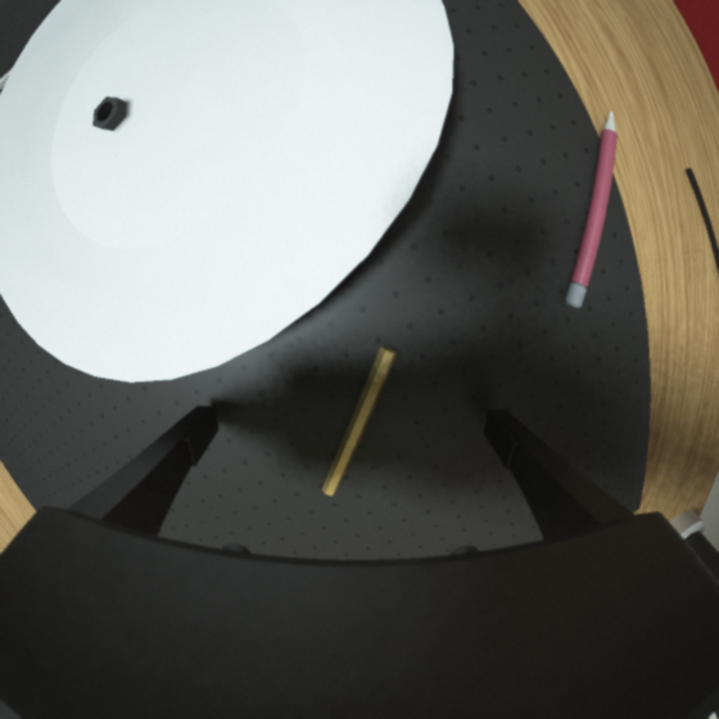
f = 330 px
Input: Roughly how far is the pen near 595,216 from the nut near 105,111 in the actual scene? In millimetres, please.
Output: 192 mm
Input: Roughly how far is the plate near 207,168 from the point at 509,320 in the actual scene? In millimetres, please.
Output: 118 mm
Input: Roughly how far is the point at 378,315 from the point at 700,335 in the actual scene? In millimetres, please.
Output: 186 mm
Input: Roughly how far is the point at 403,297 from the point at 394,387 in the actual scene? In millimetres, please.
Output: 32 mm
Input: Roughly how far is the point at 446,123 from the point at 545,281 in the actual scene? In millimetres, please.
Output: 66 mm
Input: how far away is the pen near 595,216 from the camera in this shot
In millimetres, please.
Output: 91 mm
